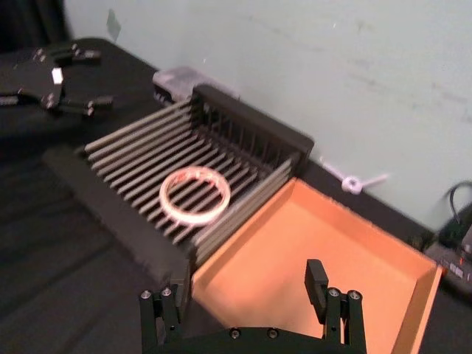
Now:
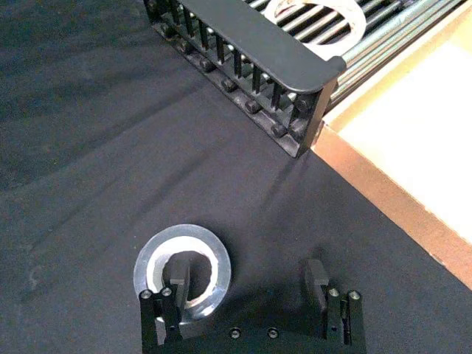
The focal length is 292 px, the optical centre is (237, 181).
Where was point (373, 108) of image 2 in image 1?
[236, 256]
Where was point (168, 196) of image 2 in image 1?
[73, 350]
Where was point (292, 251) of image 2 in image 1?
out of view
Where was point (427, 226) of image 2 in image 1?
out of view
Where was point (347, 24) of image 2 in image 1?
[219, 194]
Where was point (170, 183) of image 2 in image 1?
[77, 337]
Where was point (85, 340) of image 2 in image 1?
out of view
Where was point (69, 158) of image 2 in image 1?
out of view
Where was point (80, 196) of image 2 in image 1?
out of view
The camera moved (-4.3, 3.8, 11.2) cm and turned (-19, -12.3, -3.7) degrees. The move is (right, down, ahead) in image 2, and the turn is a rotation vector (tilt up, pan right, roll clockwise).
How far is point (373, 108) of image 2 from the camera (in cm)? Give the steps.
Same point in image 1: (236, 256)
Lens distortion: small
Without the rotation = (236, 256) rotated by (19, 12.3, 3.7) degrees = (298, 160)
Parallax in x = 298 - 373 = -75 px
Pixels from centre = 298 - 237 = 61 px
Depth = (focal length * move right - pixels from centre * move ahead) / parallax = (292 * (-4.3) - 61 * 11.2) / (-75) = (-1255.6 - 683.2) / (-75) = -1938.8 / (-75) = 25.9 cm
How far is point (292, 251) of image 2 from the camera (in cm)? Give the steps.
Same point in image 1: out of view, so can't triangulate
Depth by eye ~ 20.2 cm
